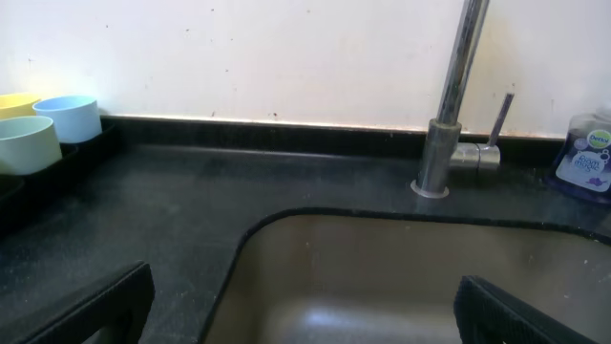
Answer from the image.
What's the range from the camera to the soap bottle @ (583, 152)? 40.4cm
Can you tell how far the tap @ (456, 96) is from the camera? 36.1cm
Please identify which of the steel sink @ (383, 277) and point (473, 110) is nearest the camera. The steel sink @ (383, 277)
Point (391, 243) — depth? 39.3cm
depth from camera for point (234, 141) 51.6cm
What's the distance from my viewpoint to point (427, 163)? 40.1cm
